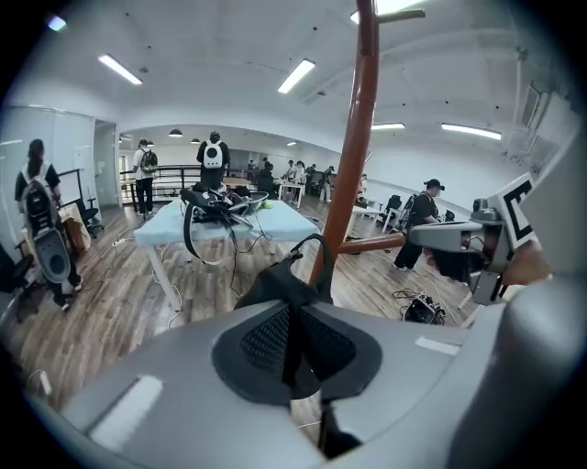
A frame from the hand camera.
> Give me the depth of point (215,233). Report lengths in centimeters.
74.6 centimeters.
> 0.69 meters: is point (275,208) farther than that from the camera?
Yes.
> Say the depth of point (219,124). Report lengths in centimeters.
Roughly 278.5 centimeters from the viewpoint.
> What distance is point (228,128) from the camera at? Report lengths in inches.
Around 121.3 inches.
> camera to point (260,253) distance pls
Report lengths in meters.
It's roughly 1.896 meters from the lens.
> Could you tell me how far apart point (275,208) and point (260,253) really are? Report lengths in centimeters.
Around 84.0 centimeters, point to point.
